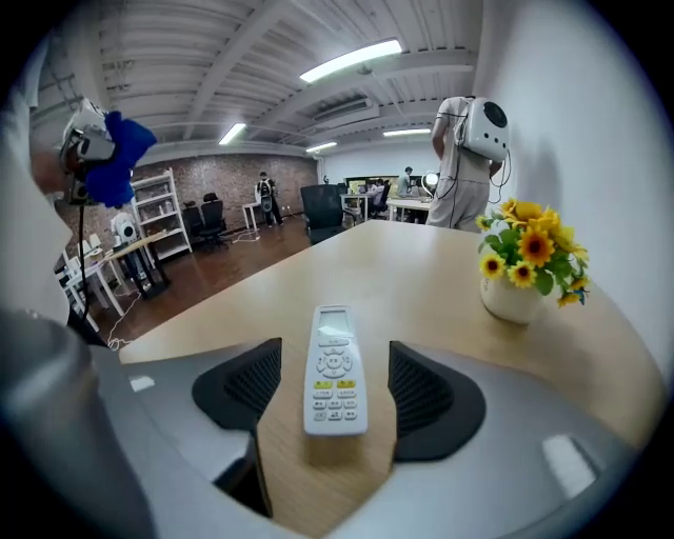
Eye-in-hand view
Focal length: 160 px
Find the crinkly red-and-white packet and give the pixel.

No crinkly red-and-white packet in view, so I can't say.

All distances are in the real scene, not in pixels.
How far would I have to move to get from the spot at <240, 178> to the spot at <409, 163> in a straight line?

About 4.97m.

Tell me if the spot at <254, 323> is farther away than the remote. Write 1 for yes and 0 for no.

1

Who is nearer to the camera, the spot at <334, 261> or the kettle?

I'd need a view that shows the kettle, and this one doesn't.

